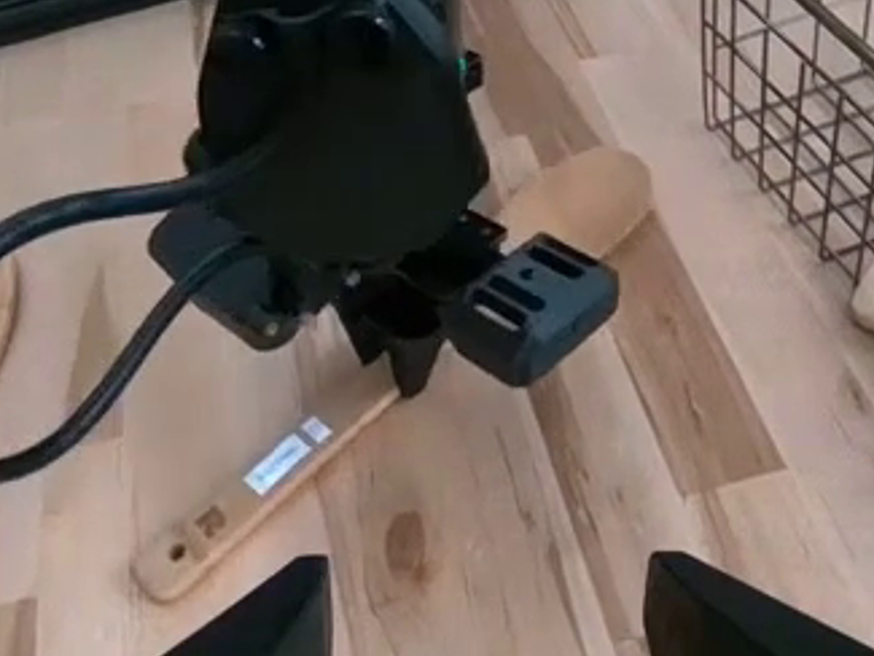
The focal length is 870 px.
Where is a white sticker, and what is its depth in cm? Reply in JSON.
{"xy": [291, 450], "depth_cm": 37.4}
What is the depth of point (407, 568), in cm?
34.2
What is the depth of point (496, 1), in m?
0.538
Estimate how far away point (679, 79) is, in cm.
47.5
